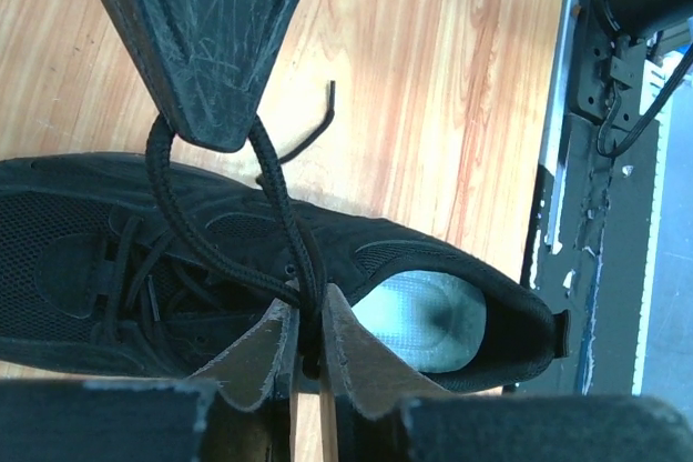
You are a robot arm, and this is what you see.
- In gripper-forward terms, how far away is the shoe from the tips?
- roughly 18 millimeters
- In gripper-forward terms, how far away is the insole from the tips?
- roughly 46 millimeters
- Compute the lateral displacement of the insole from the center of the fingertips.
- 56 millimeters to the right
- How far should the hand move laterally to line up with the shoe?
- 100 millimeters to the left
